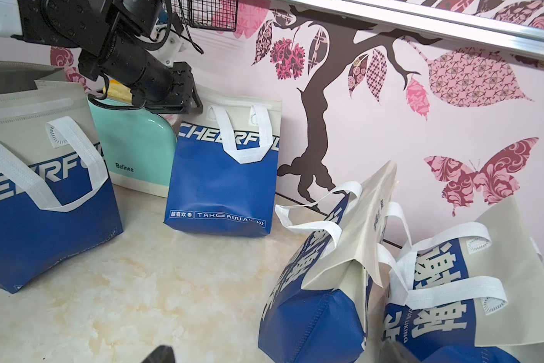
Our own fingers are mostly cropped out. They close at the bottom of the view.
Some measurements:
- lateral move to align with the white handle strap at [246, 156]: Left 2.4 in
- lateral move to align with the takeout bag at [482, 318]: Right 8.3 in
